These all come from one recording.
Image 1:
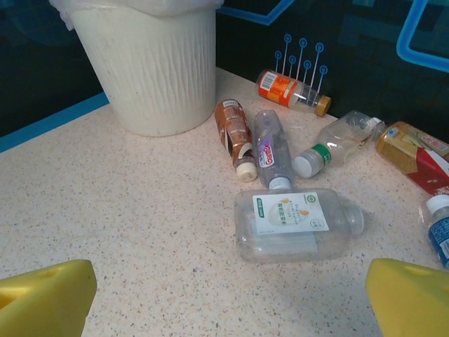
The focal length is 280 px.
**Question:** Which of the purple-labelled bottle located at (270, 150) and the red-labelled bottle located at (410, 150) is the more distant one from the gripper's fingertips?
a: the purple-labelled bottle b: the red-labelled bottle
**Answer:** b

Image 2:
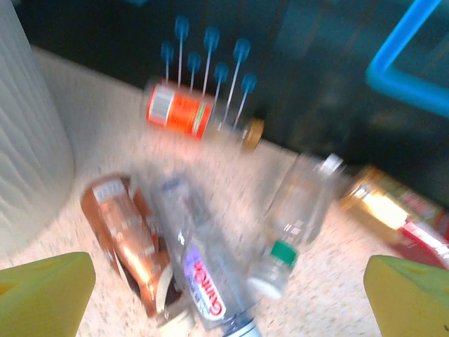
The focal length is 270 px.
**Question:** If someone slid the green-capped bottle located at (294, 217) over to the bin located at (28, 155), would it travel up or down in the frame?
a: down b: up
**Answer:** b

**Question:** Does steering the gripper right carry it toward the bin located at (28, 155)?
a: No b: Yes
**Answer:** a

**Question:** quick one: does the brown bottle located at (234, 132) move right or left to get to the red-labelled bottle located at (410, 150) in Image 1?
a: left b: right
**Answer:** b

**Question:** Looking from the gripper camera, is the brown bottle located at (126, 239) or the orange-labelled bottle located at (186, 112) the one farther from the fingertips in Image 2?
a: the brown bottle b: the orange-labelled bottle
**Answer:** b

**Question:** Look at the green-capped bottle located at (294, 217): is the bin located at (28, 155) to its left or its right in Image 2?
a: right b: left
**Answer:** b

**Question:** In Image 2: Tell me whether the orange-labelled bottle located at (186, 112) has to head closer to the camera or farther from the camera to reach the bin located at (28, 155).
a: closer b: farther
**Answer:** a

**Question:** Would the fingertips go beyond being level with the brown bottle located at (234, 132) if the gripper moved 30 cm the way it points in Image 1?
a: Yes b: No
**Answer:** b

